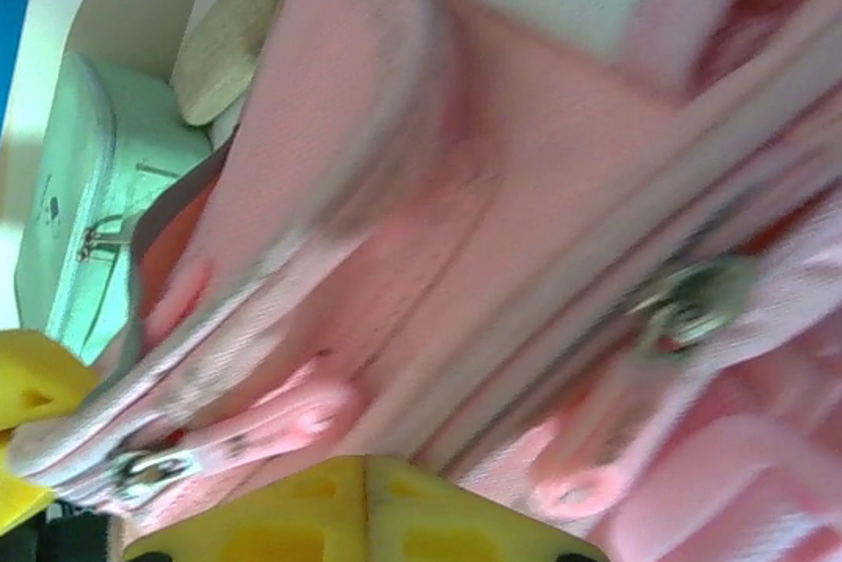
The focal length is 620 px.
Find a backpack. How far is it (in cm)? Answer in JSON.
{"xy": [518, 237], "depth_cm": 9.4}
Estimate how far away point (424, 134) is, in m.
0.097
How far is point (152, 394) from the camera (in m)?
0.102
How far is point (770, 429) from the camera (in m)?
0.085
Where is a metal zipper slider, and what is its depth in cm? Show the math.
Location: (692, 303)
Edges: (638, 343), (751, 258)
Size in pixels = √((751 - 638)² + (343 - 258)²) = 141 px
True size ≈ 1.7 cm
Depth = focal length · true size / size in pixels = 620 · 1.7 / 141 = 7.5 cm
